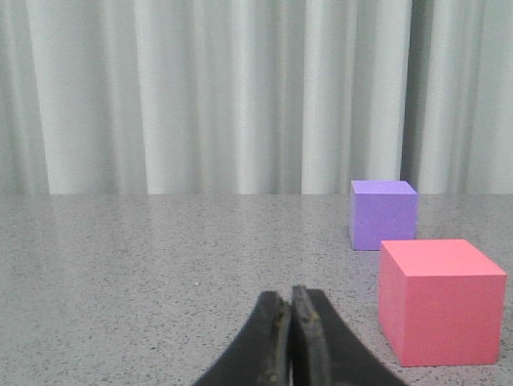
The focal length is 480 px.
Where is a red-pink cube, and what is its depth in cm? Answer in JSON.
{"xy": [441, 295], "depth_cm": 28.5}
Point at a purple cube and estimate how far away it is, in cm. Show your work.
Pixel: (384, 205)
Endpoints: (351, 214), (417, 216)
Size in pixels = sqrt((417 - 351)**2 + (216 - 214)**2) = 66 px
Actual size ~ 6.5 cm
Distance = focal length * actual size / size in pixels = 480 * 6.5 / 66 = 47.3 cm
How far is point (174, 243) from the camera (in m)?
0.516
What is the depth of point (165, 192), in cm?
72.9
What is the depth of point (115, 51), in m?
0.708
